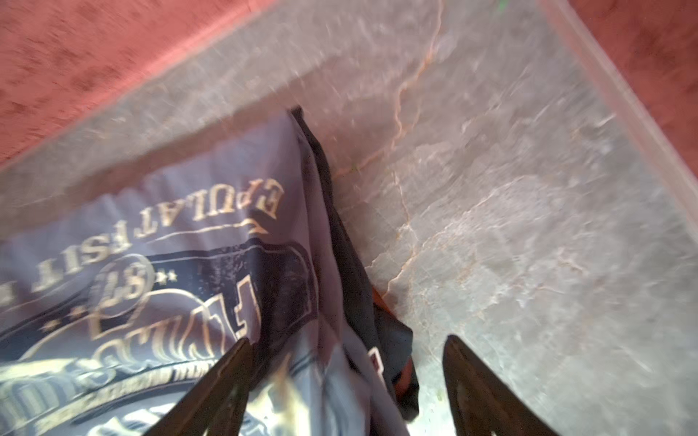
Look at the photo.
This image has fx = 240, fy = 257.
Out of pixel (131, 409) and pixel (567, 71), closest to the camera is pixel (131, 409).
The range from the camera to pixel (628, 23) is 21 cm.
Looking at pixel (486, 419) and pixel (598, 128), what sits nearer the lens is pixel (486, 419).
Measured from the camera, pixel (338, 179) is 21 cm away.
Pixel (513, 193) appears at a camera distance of 19 cm.
